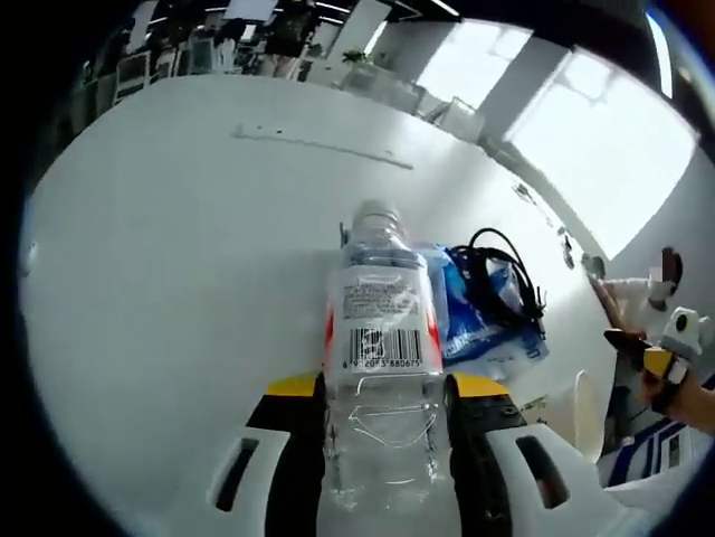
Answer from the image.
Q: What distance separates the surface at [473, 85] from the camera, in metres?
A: 2.328
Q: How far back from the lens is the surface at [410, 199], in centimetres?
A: 30.1
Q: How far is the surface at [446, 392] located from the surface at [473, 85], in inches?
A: 146.9
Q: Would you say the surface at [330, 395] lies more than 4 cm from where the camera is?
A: yes
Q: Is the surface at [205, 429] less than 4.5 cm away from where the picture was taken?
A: no
